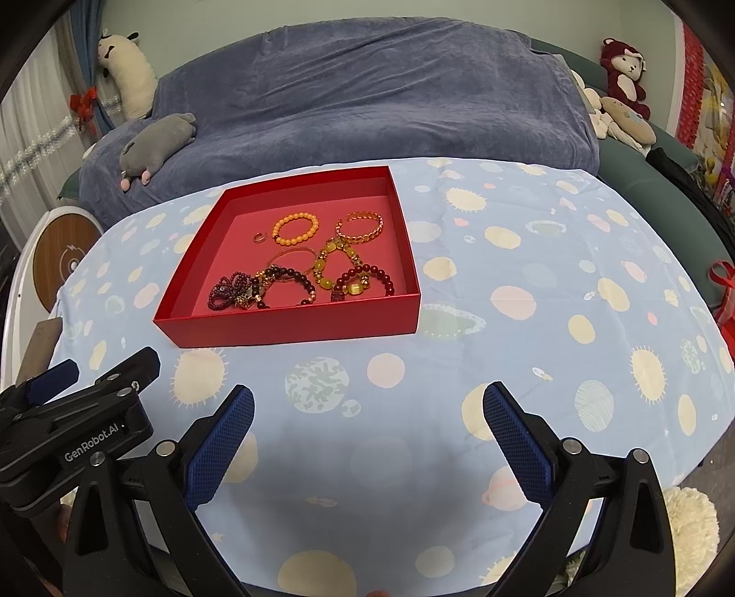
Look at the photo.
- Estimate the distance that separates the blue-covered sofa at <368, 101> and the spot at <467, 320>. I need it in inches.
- 44 inches
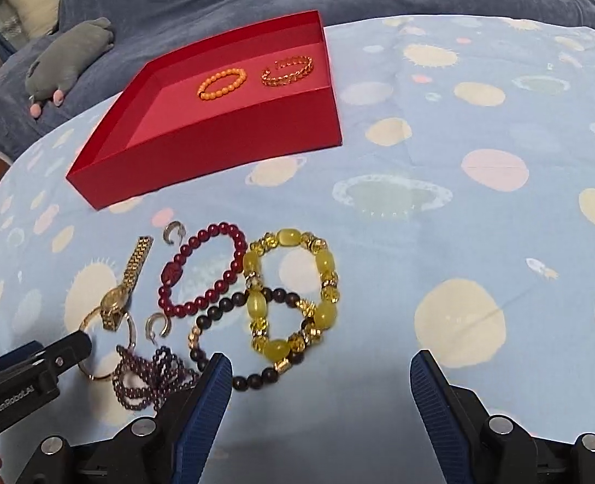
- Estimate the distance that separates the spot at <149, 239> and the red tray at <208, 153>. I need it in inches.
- 3 inches
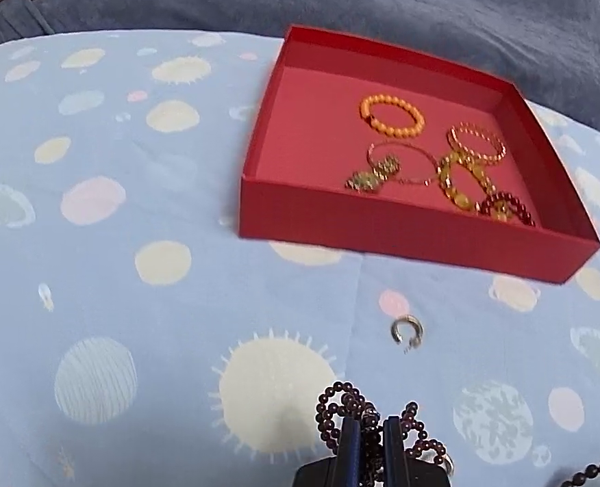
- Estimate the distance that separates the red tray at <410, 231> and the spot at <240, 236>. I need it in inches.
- 4 inches
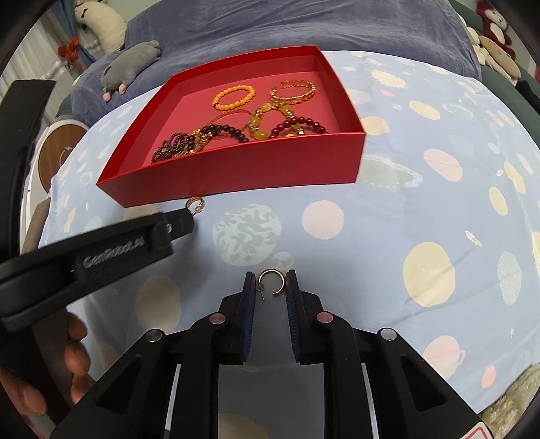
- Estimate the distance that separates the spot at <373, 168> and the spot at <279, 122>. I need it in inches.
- 4 inches
